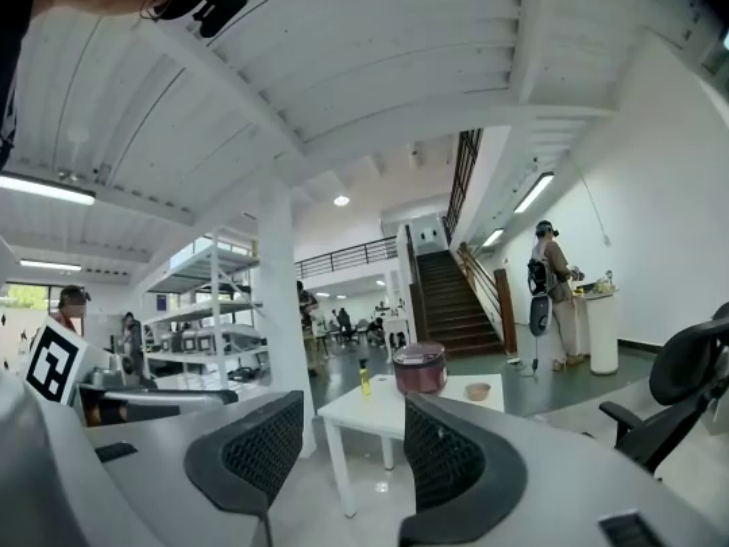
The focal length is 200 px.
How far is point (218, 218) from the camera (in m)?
2.229
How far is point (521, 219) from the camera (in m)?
3.361
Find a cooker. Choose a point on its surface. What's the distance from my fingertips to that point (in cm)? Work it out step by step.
Where the fingertips would meet: at (336, 391), depth ≈ 10.7 cm
Cooker: at (420, 368), depth ≈ 82.1 cm
Ahead = object depth − fingertip depth = 82.1 − 10.7 = 71.4 cm
Right of the fingertips ≈ 31.5 cm
Down from the fingertips ≈ 25.9 cm
Straight-line distance = √(ahead² + right² + down²) = √(71.4² + 31.5² + 25.9²) = 82.2 cm
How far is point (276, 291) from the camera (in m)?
1.663
